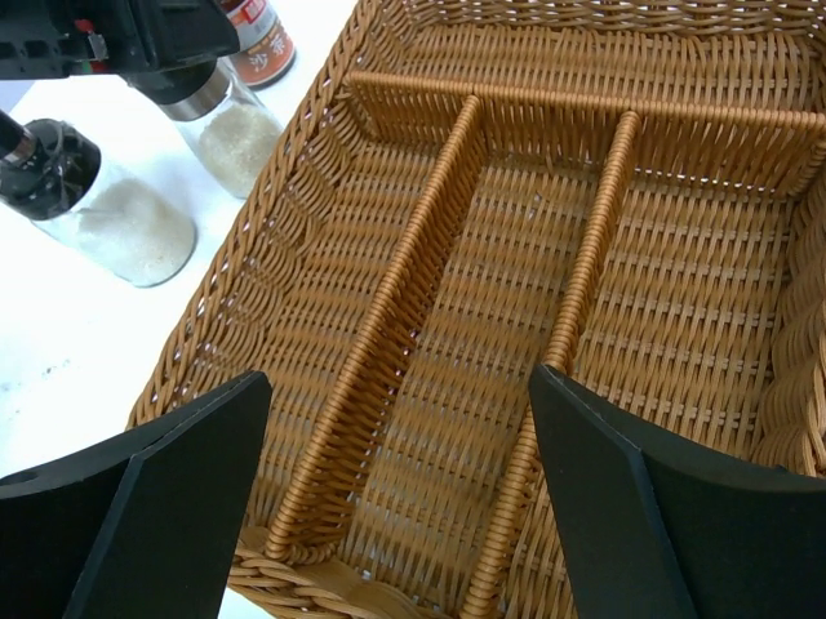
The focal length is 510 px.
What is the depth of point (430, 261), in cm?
27.8
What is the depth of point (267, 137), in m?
0.34
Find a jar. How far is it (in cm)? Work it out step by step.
Position in the image: (72, 192)
Edge pixels: (66, 245), (123, 169)
Apparent span = sqrt((123 - 66)**2 + (245 - 169)**2) = 95 px
Physical span ~ 5.9 cm
Distance from the camera = focal length * physical span / apparent span = 510 * 5.9 / 95 = 31.7 cm
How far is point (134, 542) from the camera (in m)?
0.08
